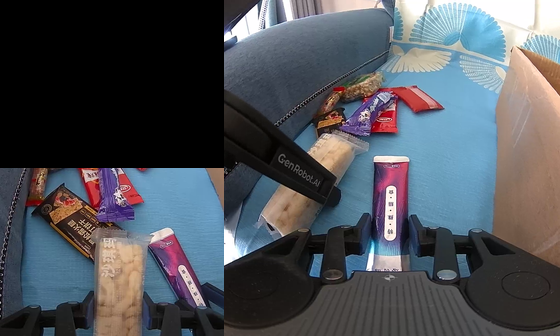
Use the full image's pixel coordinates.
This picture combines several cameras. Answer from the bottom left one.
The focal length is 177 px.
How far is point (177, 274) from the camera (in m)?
0.178
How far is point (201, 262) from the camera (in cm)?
20.0
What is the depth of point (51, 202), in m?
0.190
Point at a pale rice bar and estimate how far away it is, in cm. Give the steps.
Location: (120, 283)
Edge pixels: (94, 286), (143, 288)
Apparent size = sqrt((143 - 94)^2 + (288 - 286)^2) = 49 px
Real size ≈ 3.8 cm
Distance from the camera = focal length * real size / apparent size = 177 * 3.8 / 49 = 13.7 cm
